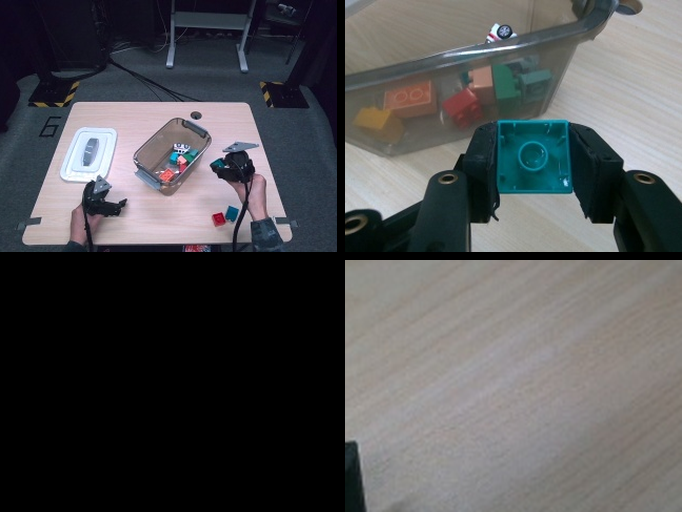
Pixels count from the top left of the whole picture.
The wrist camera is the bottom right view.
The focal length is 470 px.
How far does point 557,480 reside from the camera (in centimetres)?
10.5

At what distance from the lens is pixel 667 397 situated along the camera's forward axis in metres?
0.115

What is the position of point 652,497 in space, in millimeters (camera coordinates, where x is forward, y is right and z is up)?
(102, 31, -25)

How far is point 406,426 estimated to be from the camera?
115mm

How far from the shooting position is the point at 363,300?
137 mm

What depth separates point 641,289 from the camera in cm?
13.4

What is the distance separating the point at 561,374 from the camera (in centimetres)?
12.0

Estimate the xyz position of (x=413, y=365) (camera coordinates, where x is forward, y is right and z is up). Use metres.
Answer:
(0.124, -0.026, 0.005)

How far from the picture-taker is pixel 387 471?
0.109 meters

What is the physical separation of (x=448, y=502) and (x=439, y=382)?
32 millimetres

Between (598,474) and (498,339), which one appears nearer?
(598,474)

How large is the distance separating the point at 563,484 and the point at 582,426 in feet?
0.051

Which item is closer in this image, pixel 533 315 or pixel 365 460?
pixel 365 460

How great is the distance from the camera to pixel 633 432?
11.0 cm

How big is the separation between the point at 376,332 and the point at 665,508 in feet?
0.284

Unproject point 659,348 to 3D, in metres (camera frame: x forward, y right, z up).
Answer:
(0.123, 0.038, 0.010)

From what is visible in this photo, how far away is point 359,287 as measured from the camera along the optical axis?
0.140 meters

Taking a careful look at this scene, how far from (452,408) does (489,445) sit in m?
0.014

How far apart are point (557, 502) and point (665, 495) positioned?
24 mm

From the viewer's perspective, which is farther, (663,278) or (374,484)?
(663,278)

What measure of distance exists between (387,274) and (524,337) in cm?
4.6
